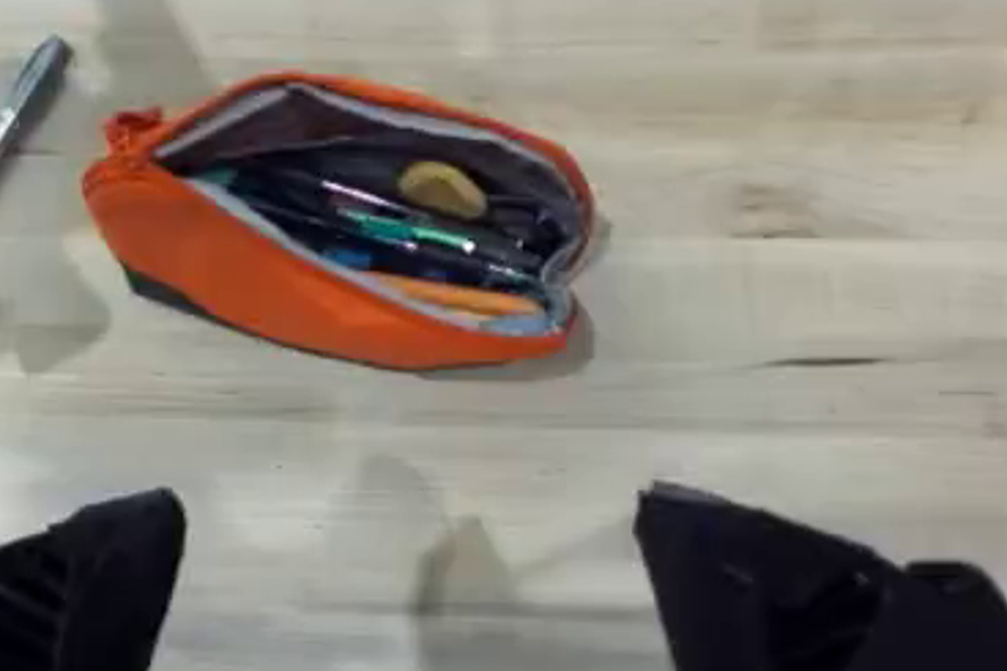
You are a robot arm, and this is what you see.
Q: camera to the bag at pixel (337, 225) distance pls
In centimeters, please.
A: 45.4
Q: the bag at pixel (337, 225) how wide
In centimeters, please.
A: 11.6
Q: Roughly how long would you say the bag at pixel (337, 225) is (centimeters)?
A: 21.2
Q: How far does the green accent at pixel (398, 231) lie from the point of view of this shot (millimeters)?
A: 449
